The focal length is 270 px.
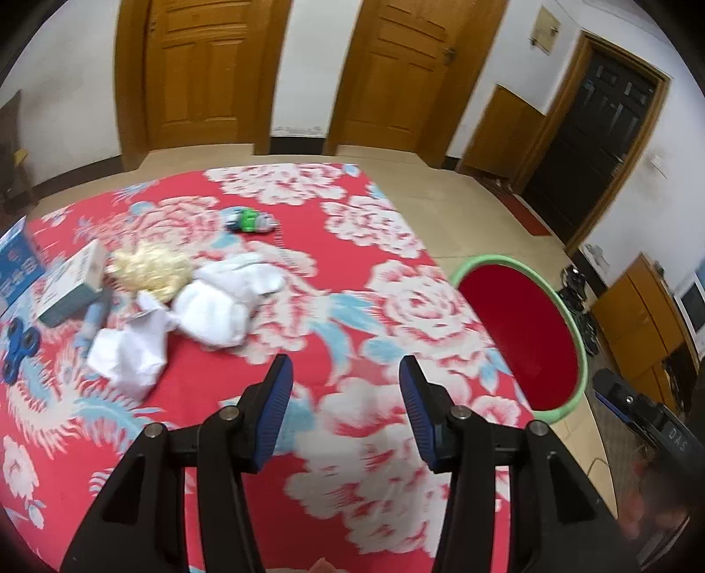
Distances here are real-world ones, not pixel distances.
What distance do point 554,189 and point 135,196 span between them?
112.67 inches

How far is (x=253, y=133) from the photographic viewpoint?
4.947ft

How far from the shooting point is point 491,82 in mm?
1359

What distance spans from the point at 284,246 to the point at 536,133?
2756 mm

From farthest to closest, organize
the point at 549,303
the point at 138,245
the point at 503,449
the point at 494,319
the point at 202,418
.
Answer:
the point at 494,319, the point at 549,303, the point at 138,245, the point at 202,418, the point at 503,449

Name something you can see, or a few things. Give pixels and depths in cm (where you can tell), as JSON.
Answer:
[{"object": "blue fidget spinner", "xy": [20, 348]}, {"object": "red floral tablecloth", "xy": [396, 308], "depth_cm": 22.8}, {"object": "yellow crinkled wrapper", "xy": [150, 268], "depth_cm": 15.3}, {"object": "small green-and-white wrapper", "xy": [249, 220], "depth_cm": 23.7}]

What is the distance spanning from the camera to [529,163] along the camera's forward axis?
1.958 metres

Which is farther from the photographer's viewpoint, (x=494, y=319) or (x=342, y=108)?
(x=342, y=108)

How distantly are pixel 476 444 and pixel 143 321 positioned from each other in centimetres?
18.2

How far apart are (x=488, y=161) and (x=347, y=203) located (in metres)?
2.338

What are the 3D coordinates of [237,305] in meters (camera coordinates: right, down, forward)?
(-0.073, 0.009, 0.166)

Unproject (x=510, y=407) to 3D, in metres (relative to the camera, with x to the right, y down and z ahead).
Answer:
(0.138, 0.098, 0.186)

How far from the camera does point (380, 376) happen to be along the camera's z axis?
0.610ft

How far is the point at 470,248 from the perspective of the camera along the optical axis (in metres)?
1.338

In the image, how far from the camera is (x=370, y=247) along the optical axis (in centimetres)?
27.3

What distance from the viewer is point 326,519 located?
0.117 meters

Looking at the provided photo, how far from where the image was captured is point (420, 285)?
0.830ft

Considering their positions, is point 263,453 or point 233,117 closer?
point 263,453
